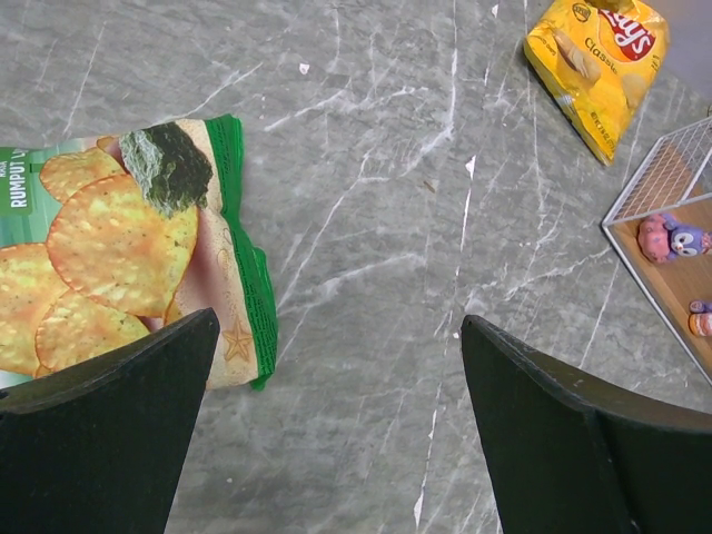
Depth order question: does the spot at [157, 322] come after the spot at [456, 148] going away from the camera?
No.
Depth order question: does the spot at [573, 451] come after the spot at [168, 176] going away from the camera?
No.
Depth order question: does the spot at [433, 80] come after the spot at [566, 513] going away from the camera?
Yes.
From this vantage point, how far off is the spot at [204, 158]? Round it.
9 in.
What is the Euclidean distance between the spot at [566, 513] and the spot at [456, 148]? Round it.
15 in.
